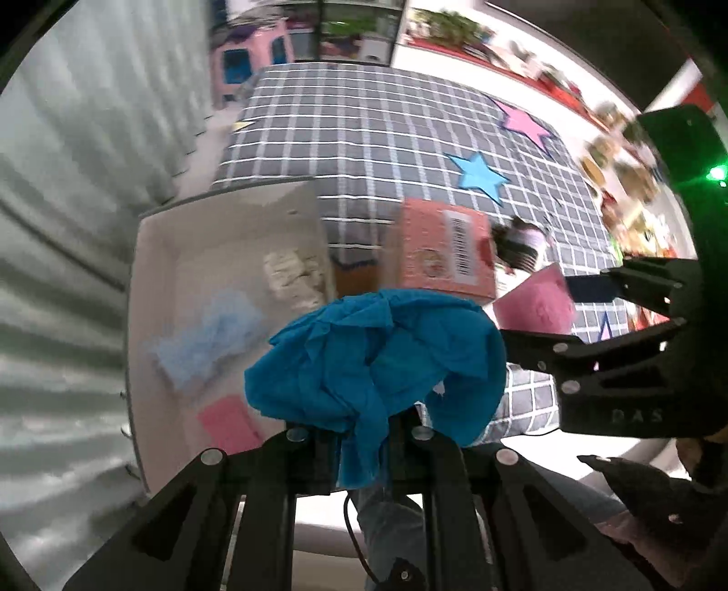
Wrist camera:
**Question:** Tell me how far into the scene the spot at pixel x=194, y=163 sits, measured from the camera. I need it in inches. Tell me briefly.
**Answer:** The camera sees the spot at pixel x=194, y=163 at a depth of 38.8 inches.

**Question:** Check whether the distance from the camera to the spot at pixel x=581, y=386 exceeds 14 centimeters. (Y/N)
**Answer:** N

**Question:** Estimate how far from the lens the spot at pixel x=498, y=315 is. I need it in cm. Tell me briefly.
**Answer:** The depth of the spot at pixel x=498, y=315 is 13.7 centimeters.

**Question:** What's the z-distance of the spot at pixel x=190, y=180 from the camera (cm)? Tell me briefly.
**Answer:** From where the picture was taken, the spot at pixel x=190, y=180 is about 95.9 centimeters away.

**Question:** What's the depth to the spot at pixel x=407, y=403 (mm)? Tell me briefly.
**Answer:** The distance from the camera to the spot at pixel x=407, y=403 is 86 millimeters.

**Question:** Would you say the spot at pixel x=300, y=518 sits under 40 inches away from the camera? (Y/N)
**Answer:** Y

